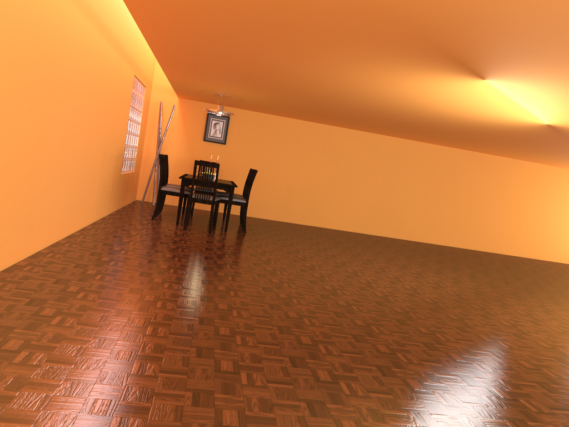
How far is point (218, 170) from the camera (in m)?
6.134
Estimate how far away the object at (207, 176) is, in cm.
641.2
